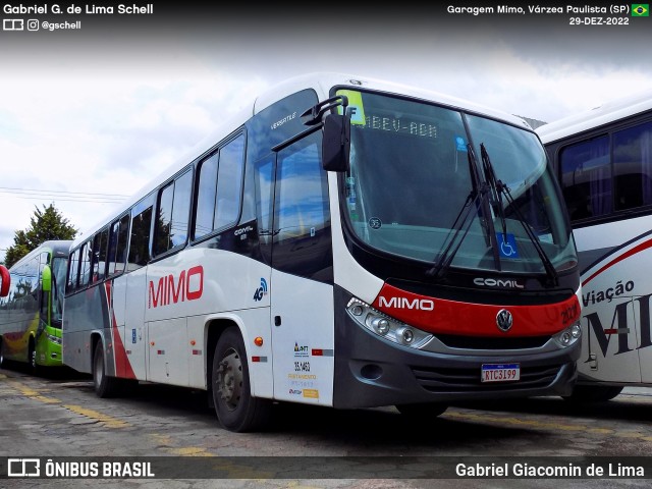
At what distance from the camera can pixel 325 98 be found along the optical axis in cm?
601

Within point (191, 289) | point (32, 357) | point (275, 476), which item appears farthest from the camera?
point (32, 357)

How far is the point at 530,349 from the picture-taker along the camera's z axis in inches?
231

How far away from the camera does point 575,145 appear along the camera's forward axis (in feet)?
27.4

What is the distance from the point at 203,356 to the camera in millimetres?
7688

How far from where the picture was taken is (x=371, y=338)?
530cm

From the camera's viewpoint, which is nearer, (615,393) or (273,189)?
(273,189)

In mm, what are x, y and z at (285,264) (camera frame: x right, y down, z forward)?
(-351, 173, 6219)

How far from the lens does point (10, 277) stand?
882 inches

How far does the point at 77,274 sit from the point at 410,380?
11.3m

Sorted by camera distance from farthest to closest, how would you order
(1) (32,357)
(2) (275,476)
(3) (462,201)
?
(1) (32,357) → (3) (462,201) → (2) (275,476)

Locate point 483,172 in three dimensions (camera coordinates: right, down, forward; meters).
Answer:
(1.36, -0.62, 6.16)

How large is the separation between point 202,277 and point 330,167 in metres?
2.99

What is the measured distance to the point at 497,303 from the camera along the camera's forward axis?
570 cm

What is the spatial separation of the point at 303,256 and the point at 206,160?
2.95 metres

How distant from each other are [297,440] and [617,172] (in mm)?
4427

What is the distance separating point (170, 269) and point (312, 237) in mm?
3615

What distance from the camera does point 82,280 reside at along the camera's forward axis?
571 inches

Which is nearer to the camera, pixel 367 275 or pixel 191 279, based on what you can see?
pixel 367 275

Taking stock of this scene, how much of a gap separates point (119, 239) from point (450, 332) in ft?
26.0

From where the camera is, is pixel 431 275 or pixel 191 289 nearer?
pixel 431 275

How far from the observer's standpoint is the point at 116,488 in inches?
192

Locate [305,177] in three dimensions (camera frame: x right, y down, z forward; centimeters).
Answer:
(-18, -57, 614)
